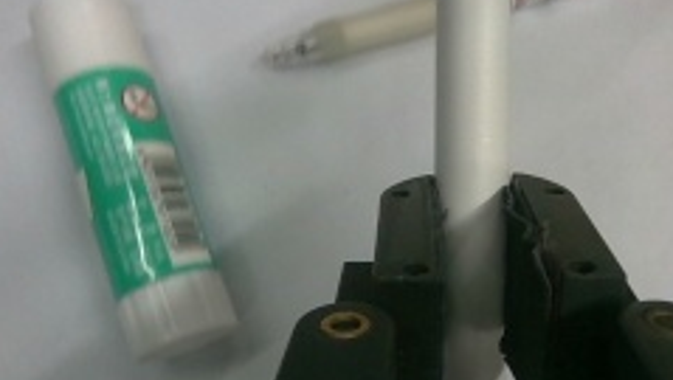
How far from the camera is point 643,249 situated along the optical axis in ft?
0.57

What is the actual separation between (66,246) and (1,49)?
2.45 inches

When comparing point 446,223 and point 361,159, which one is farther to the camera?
point 361,159

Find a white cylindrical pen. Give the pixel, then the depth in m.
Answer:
(471,40), 0.083 m

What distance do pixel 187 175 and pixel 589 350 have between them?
12.9 cm

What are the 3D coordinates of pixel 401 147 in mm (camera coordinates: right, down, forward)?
(20, -12, 180)

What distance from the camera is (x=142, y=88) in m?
0.16

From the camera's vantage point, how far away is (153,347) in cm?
14.2

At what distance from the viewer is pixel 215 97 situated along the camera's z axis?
18.3 cm

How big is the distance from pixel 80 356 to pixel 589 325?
13.4 cm

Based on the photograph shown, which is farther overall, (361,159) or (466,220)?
(361,159)

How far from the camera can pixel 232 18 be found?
0.628ft

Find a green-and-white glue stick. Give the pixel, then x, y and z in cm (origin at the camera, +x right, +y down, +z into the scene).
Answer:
(128, 173), at (-4.8, -0.4, 15.1)

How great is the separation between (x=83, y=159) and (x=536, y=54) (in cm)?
13.5

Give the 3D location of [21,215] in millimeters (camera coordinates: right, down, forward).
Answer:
(-83, 7, 172)

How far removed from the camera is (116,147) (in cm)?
15.3

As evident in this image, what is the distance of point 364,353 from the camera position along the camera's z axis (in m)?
0.07

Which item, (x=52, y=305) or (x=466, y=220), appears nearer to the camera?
(x=466, y=220)

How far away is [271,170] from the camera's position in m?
0.18

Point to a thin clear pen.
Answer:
(378, 29)
